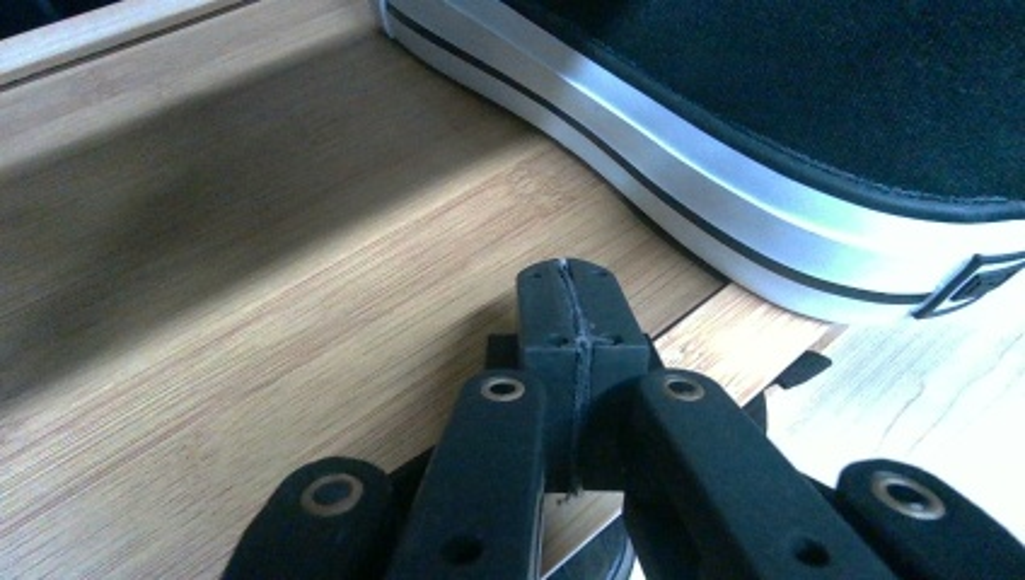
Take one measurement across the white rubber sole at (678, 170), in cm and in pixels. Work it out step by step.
True span ≈ 14.0 cm
Edge pixels: (441, 71), (963, 289)
Span in pixels = √((963 - 441)² + (289 - 71)²) = 566 px
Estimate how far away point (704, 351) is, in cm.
10.8
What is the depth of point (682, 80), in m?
0.11
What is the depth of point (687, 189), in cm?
11.3
